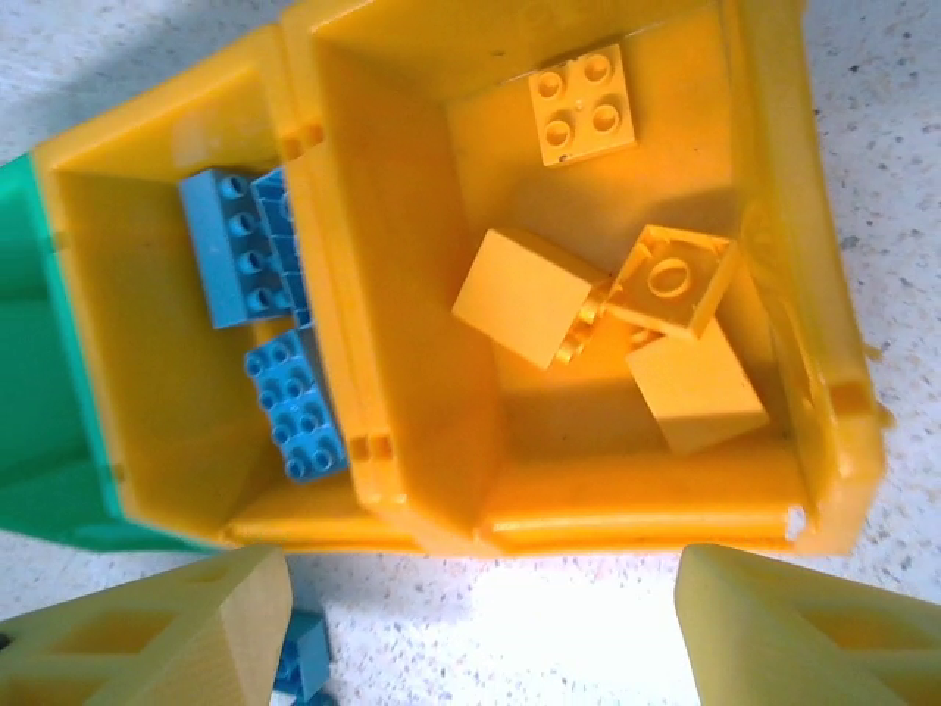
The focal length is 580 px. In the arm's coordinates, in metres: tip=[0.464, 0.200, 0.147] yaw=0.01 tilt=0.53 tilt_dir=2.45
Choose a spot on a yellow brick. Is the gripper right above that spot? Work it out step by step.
Yellow brick: pixel (697, 390)
Going straight down, the gripper lands at: (623, 411)
Gap right in the picture ≈ 0.025 m
Gap up in the picture ≈ 0.012 m
Picture right, in the arm's axes = (cos(yaw), sin(yaw)) = (cos(0.01), sin(0.01)) = (1.000, 0.010)
Picture up, in the arm's axes = (-sin(yaw), cos(yaw)) = (-0.010, 1.000)
Move = gap right · picture right + gap up · picture up = 0.025 · (1.000, 0.010) + 0.012 · (-0.010, 1.000) = (0.025, 0.012) m
Target = tip + move = (0.464, 0.200) + (0.025, 0.012) = (0.489, 0.212) m
Distance to move = √(0.025² + 0.012²) = 0.028 m
Lined up (within 0.02 m)? 0.028 ≥ 0.02, so no
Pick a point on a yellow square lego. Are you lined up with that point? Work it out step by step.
Yellow square lego: pixel (531, 294)
Going straight down, the gripper lands at: (623, 411)
Gap right in the picture ≈ -0.025 m
Gap up in the picture ≈ 0.042 m
Picture right, in the arm's axes = (cos(yaw), sin(yaw)) = (cos(0.01), sin(0.01)) = (1.000, 0.010)
Picture up, in the arm's axes = (-sin(yaw), cos(yaw)) = (-0.010, 1.000)
Move = gap right · picture right + gap up · picture up = -0.025 · (1.000, 0.010) + 0.042 · (-0.010, 1.000) = (-0.025, 0.042) m
Target = tip + move = (0.464, 0.200) + (-0.025, 0.042) = (0.439, 0.242) m
Distance to move = √((-0.025)² + 0.042²) = 0.049 m
Lined up (within 0.02 m)? 0.049 ≥ 0.02, so no
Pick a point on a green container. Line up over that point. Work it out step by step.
Green container: pixel (56, 489)
Going straight down, the gripper lands at: (623, 411)
Gap right in the picture ≈ -0.280 m
Gap up in the picture ≈ -0.057 m
Picture right, in the arm's axes = (cos(yaw), sin(yaw)) = (cos(0.01), sin(0.01)) = (1.000, 0.010)
Picture up, in the arm's axes = (-sin(yaw), cos(yaw)) = (-0.010, 1.000)
Move = gap right · picture right + gap up · picture up = -0.280 · (1.000, 0.010) + (-0.057) · (-0.010, 1.000) = (-0.279, -0.060) m
Target = tip + move = (0.464, 0.200) + (-0.279, -0.060) = (0.185, 0.140) m
Distance to move = √((-0.279)² + (-0.060)²) = 0.285 m
Lined up to begin with (within 0.02 m)? 0.285 ≥ 0.02, so no
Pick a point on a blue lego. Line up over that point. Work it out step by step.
Blue lego: pixel (243, 287)
Going straight down, the gripper lands at: (623, 411)
Gap right in the picture ≈ -0.151 m
Gap up in the picture ≈ 0.046 m
Picture right, in the arm's axes = (cos(yaw), sin(yaw)) = (cos(0.01), sin(0.01)) = (1.000, 0.010)
Picture up, in the arm's axes = (-sin(yaw), cos(yaw)) = (-0.010, 1.000)
Move = gap right · picture right + gap up · picture up = -0.151 · (1.000, 0.010) + 0.046 · (-0.010, 1.000) = (-0.151, 0.044) m
Target = tip + move = (0.464, 0.200) + (-0.151, 0.044) = (0.313, 0.244) m
Distance to move = √((-0.151)² + 0.044²) = 0.157 m
Lined up to begin with (within 0.02 m)? 0.157 ≥ 0.02, so no
